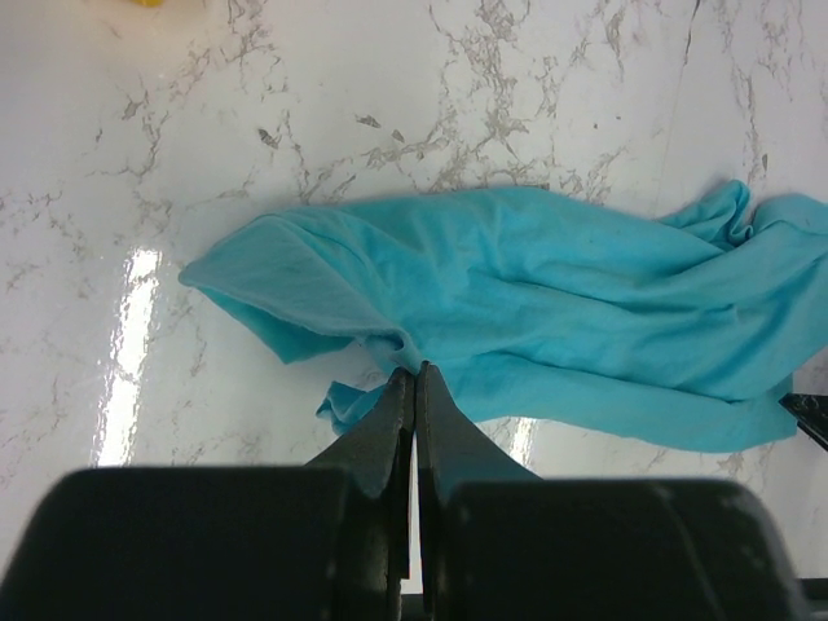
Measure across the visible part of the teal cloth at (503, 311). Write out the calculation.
True size ≈ 15.3 cm
Edges: (503, 189), (503, 415)
Size in pixels = 415 − 189 = 226 px
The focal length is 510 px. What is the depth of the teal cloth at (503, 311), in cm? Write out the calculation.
Depth = focal length × true size / size in pixels = 510 × 15.3 / 226 = 34.5 cm
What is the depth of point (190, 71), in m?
0.277
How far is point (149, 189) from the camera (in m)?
0.275
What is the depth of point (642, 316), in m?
0.375
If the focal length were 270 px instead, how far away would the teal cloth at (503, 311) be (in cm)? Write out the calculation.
Depth = focal length × true size / size in pixels = 270 × 15.3 / 226 = 18.3 cm
